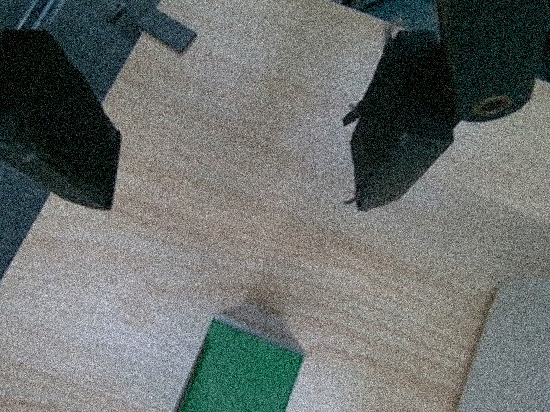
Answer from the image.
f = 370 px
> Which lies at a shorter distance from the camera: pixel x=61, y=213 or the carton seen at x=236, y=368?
The carton seen at x=236, y=368, it seems.
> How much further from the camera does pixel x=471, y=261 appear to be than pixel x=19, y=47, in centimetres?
18.5 centimetres farther.
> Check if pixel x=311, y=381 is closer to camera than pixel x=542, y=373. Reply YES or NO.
NO.
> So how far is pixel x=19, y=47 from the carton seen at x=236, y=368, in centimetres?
roughly 8.9 centimetres
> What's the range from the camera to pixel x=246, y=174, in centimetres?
Roughly 26.0 centimetres.
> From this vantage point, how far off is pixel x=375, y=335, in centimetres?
It's 24.1 centimetres away.
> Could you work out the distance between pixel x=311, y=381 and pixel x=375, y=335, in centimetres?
Approximately 5.0 centimetres.
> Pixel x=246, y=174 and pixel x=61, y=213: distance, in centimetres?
That's roughly 12.9 centimetres.
